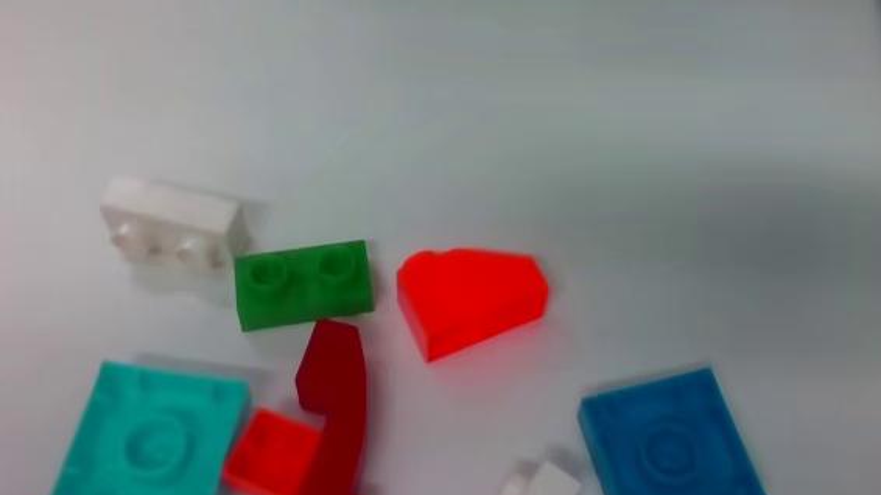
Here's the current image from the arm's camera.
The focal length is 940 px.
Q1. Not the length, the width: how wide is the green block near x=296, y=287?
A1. 17mm.

